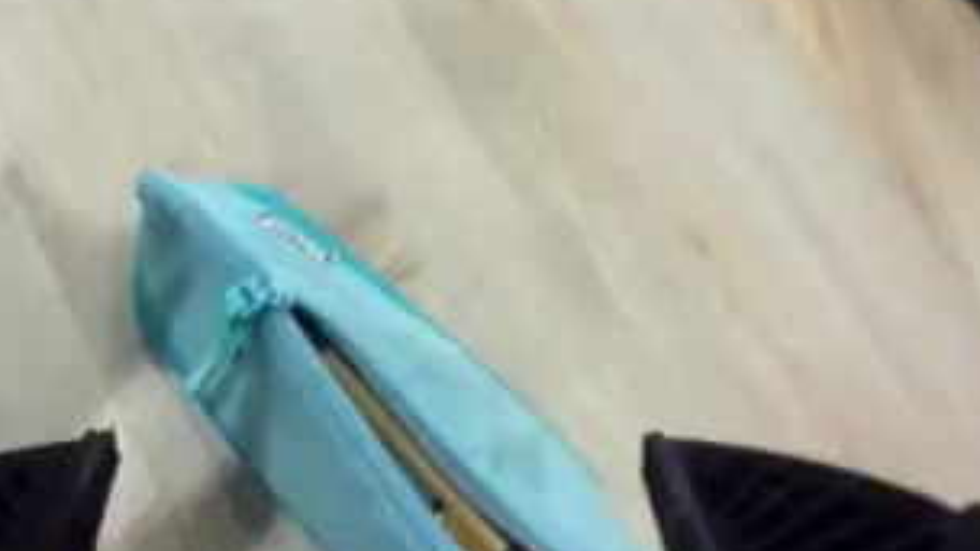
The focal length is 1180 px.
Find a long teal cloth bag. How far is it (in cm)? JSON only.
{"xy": [259, 298], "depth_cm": 38.0}
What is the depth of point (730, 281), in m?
0.467
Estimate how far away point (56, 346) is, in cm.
48.6
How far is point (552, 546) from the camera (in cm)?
36.4
